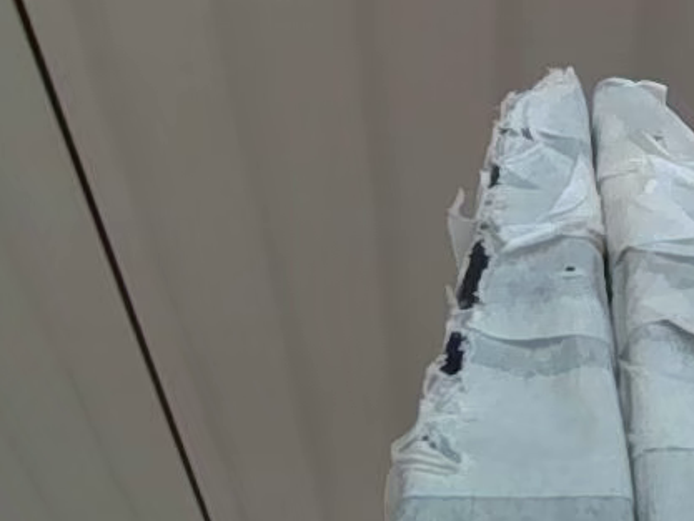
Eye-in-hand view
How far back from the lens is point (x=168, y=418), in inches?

20 inches

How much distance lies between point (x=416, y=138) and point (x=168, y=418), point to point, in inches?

8 inches

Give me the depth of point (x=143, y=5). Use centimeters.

34 centimeters

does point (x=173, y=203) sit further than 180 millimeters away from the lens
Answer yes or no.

yes

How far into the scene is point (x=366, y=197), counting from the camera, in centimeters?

39 centimeters

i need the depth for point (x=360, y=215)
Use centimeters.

40 centimeters

